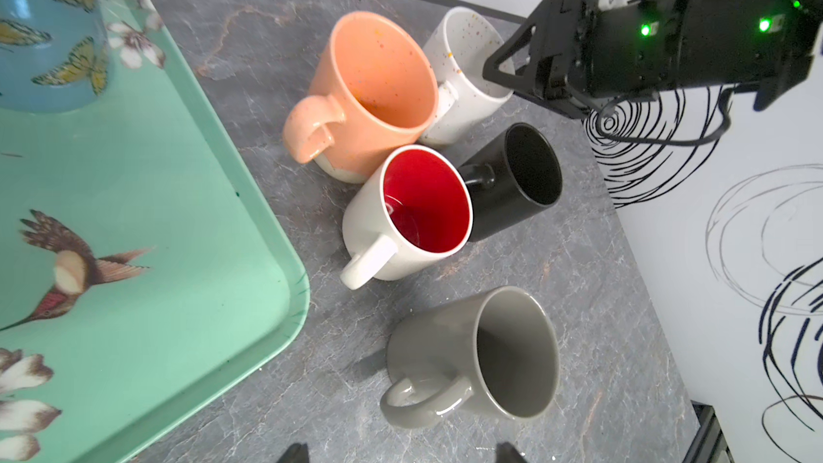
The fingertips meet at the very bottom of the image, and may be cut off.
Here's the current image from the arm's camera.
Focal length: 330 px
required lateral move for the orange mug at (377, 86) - Left
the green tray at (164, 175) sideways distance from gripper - 16.2 centimetres left
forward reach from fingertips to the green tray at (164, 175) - 17.2 centimetres
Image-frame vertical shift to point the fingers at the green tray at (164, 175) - Up
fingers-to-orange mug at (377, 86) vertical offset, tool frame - 9.2 centimetres up
